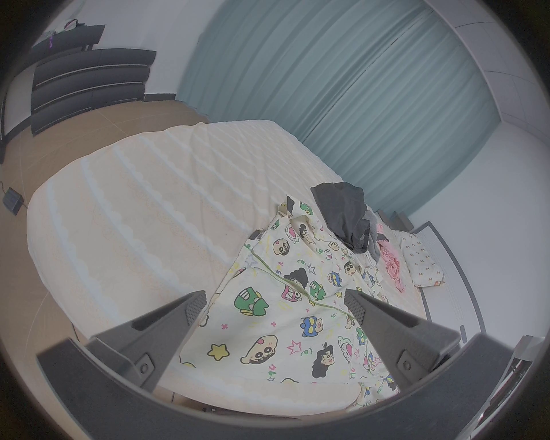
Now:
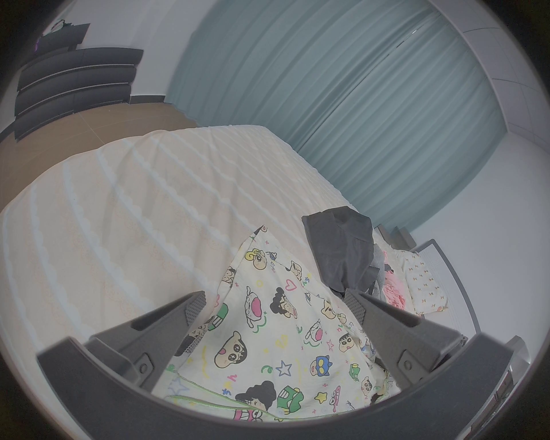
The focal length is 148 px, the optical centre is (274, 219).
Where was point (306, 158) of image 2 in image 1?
[309, 149]
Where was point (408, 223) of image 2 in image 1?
[406, 208]
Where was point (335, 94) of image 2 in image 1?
[335, 90]
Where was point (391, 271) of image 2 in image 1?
[386, 240]
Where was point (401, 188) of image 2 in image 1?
[397, 174]
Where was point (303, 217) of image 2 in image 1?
[311, 188]
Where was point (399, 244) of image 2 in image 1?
[398, 226]
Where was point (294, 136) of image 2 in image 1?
[298, 129]
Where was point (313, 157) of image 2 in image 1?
[316, 147]
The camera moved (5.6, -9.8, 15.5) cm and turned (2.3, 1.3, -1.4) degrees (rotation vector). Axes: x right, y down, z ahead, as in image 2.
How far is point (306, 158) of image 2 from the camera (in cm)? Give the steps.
Match in image 1: (309, 149)
Lens distortion: too large to triangulate
Depth ≈ 133.1 cm
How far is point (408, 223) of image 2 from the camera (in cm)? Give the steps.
Match in image 1: (406, 208)
Lens distortion: too large to triangulate
Depth ≈ 145.6 cm
